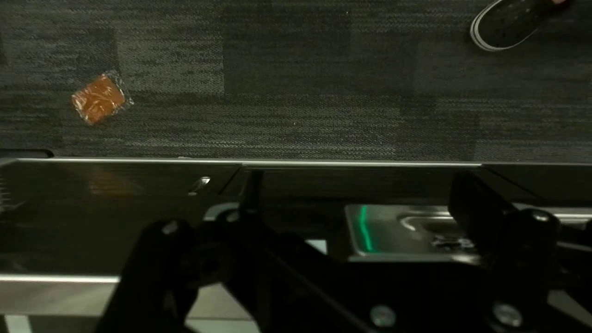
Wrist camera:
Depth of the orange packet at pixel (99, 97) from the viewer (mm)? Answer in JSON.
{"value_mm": 992}
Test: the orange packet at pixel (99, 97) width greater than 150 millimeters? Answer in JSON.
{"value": false}
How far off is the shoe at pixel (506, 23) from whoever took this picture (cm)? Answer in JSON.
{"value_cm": 82.8}
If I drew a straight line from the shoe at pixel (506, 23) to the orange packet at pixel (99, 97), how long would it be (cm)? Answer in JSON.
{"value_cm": 111.0}
